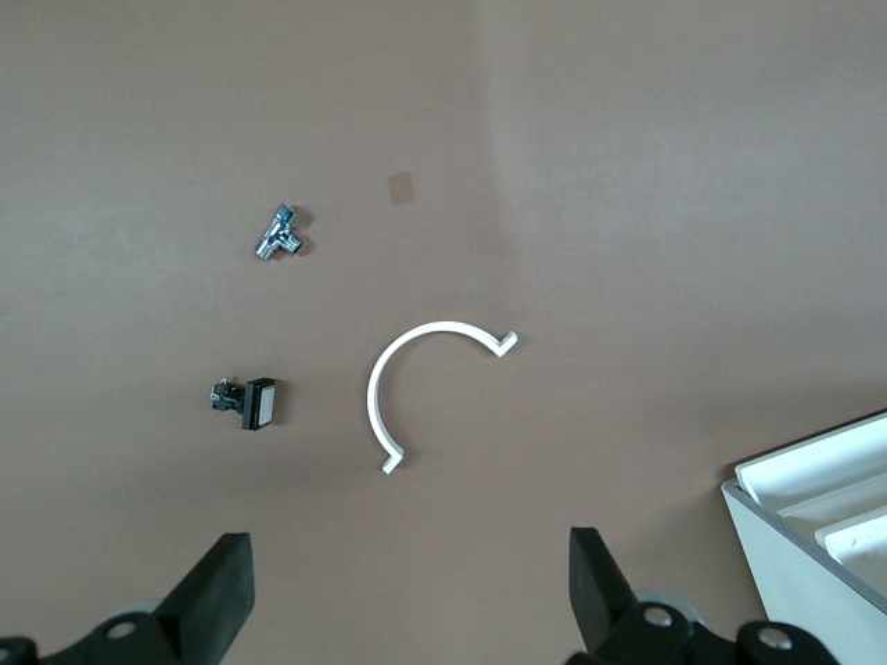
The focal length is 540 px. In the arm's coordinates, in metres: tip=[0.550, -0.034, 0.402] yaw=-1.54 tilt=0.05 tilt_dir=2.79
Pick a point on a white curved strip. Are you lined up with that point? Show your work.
White curved strip: pixel (501, 347)
Going straight down, the gripper lands at: (445, 346)
Error right in the image: about 0.057 m
Error up in the image: about 0.001 m
Image right, in the arm's axes = (cos(yaw), sin(yaw)) = (cos(-1.54), sin(-1.54)) = (0.031, -1.000)
Image up, in the arm's axes = (-sin(yaw), cos(yaw)) = (1.000, 0.031)
Move = error right * image right + error up * image up = 0.057 * (0.031, -1.000) + 0.001 * (1.000, 0.031) = (0.003, -0.057) m
Target = tip + move = (0.550, -0.034) + (0.003, -0.057) = (0.553, -0.091) m
Length of the move = sqrt(0.003^2 + (-0.057)^2) = 0.057 m
Lined up (within 0.02 m)? 0.057 >= 0.02, so no
